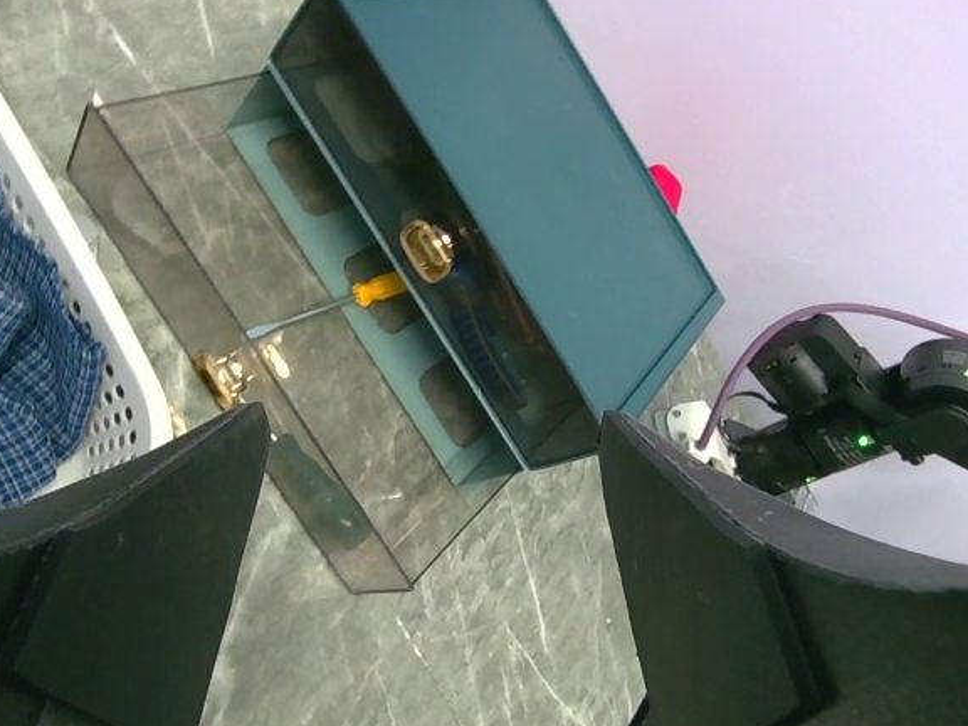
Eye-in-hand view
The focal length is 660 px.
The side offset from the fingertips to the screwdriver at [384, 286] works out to 5.5 cm left.
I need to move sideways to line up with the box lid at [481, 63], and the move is 1.7 cm right.
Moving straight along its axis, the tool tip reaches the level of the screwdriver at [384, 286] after 27.9 cm.
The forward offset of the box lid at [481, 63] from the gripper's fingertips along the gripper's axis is 35.6 cm.
